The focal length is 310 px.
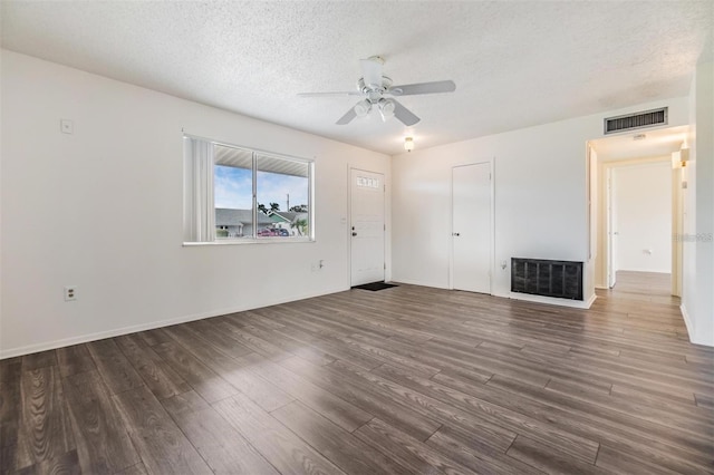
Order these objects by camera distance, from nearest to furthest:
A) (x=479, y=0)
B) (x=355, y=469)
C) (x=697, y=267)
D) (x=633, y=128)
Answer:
(x=355, y=469), (x=479, y=0), (x=697, y=267), (x=633, y=128)

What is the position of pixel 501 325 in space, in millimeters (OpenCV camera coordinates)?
(1614, 978, 3420)

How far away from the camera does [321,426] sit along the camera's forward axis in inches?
65.5

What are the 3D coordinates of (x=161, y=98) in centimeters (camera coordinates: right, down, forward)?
(-217, -154, 340)

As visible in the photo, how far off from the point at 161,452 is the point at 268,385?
72 centimetres

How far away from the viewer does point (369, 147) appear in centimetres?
570

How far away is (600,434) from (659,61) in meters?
3.18

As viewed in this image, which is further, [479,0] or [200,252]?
[200,252]

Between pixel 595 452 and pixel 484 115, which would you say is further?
pixel 484 115

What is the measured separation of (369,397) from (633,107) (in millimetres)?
4594

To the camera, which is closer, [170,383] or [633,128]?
[170,383]

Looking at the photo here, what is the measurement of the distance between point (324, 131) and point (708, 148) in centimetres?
430

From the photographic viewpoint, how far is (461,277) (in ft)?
17.8

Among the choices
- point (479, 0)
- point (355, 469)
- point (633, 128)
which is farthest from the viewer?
point (633, 128)

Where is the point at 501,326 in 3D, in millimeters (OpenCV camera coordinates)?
(1594, 979, 3379)

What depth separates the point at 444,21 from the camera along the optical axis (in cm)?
221

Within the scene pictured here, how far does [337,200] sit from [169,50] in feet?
10.3

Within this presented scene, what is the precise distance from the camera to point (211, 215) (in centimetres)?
390

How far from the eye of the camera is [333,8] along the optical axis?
6.84ft

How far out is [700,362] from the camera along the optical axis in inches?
95.2

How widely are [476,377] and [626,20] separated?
9.12 ft

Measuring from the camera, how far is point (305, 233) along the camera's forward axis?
5023 millimetres

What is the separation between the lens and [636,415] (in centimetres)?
175
